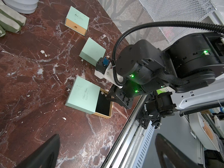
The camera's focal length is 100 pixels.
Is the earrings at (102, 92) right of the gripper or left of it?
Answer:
left
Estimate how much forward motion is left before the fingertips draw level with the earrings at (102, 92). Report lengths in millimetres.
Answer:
~256 mm
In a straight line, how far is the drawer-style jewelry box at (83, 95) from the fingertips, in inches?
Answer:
~9.1 in
